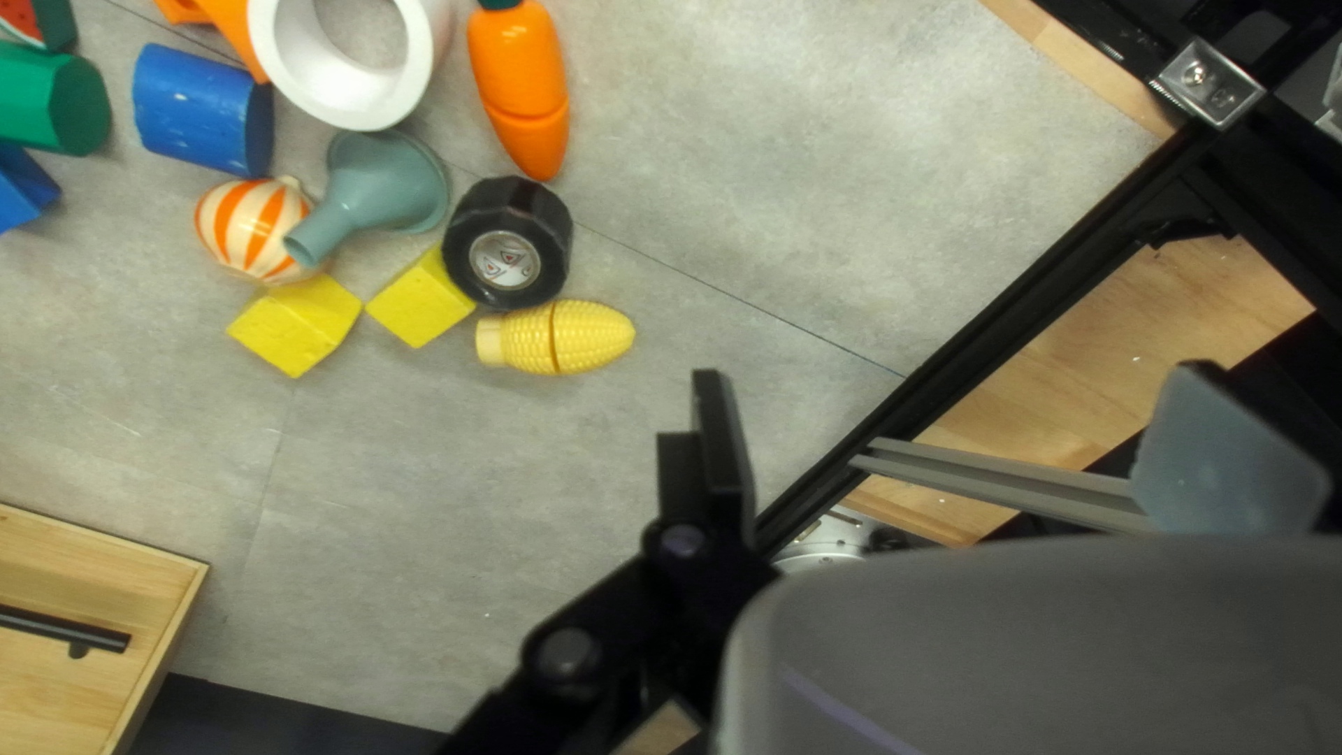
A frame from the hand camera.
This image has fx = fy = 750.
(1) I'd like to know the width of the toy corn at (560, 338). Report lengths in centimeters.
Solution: I'd estimate 3.6 cm.
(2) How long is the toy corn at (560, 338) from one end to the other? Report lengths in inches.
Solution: Roughly 3.1 in.
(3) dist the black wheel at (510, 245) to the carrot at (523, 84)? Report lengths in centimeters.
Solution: Around 7.3 cm, point to point.
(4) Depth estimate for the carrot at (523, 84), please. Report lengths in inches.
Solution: Its depth is about 11.0 in.
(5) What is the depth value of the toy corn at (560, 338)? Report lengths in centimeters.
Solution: The depth is 36.2 cm.
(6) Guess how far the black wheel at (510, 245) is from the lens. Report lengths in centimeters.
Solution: Depth: 33.0 cm.
